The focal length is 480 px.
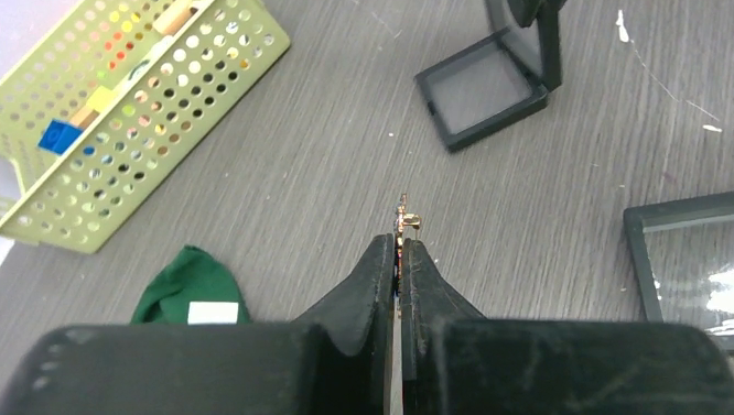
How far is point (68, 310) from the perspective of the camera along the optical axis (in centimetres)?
43.5

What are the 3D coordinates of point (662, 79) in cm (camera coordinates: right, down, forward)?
(17.0, -7.3, 25.7)

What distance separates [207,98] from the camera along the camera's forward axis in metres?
0.425

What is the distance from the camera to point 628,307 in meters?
0.221

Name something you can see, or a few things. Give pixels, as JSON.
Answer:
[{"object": "brooch", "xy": [405, 218]}]

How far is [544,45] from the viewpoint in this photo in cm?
24.6

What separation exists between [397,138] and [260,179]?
12.0 centimetres

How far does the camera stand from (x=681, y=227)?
0.714 ft

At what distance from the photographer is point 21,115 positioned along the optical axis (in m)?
0.514

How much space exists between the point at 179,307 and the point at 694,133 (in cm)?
34.8

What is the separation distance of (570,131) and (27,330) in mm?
488

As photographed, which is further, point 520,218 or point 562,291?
point 520,218

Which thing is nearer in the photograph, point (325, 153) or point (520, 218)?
point (520, 218)

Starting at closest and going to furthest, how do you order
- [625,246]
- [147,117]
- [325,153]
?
[625,246] → [325,153] → [147,117]

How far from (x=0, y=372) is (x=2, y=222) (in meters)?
0.155

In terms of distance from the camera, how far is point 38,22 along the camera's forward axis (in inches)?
21.12

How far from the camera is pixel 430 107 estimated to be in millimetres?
326

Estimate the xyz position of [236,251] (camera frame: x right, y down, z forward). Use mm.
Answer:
(-97, 33, 366)
